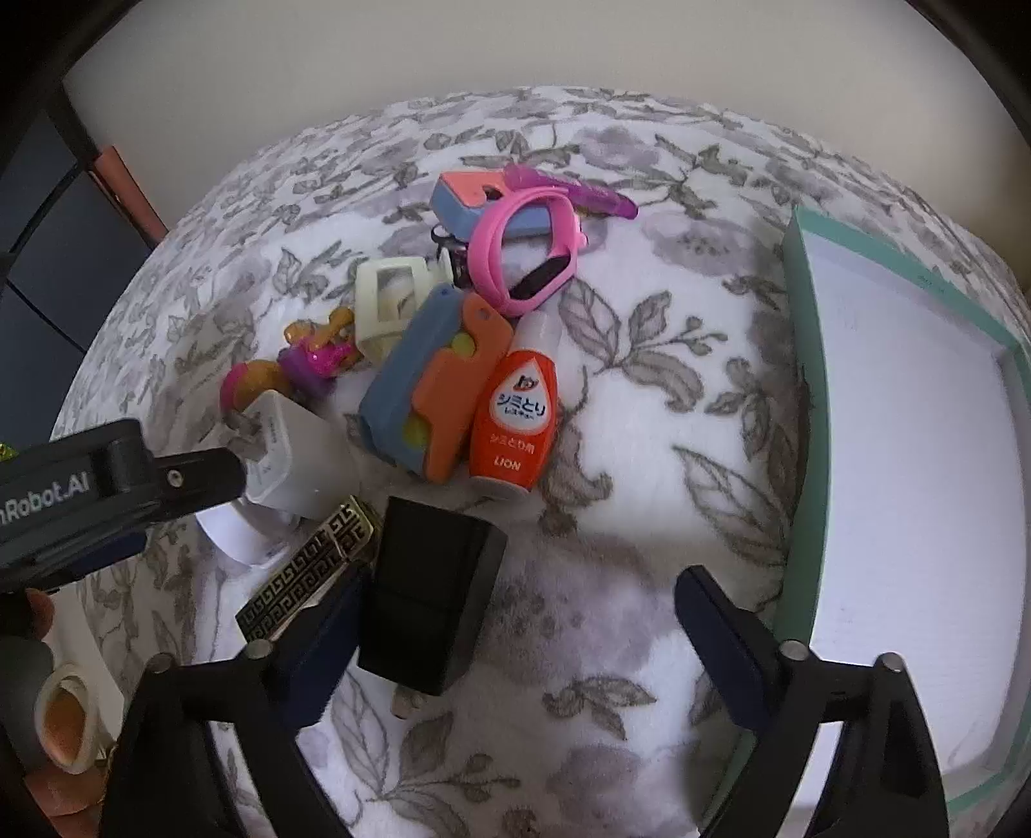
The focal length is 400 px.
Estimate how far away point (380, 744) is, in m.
0.114
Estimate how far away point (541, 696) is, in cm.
11.6
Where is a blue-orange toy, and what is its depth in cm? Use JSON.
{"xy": [417, 411], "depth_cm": 13.0}
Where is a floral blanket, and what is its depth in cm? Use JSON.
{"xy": [585, 722], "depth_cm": 11.1}
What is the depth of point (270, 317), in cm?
21.0
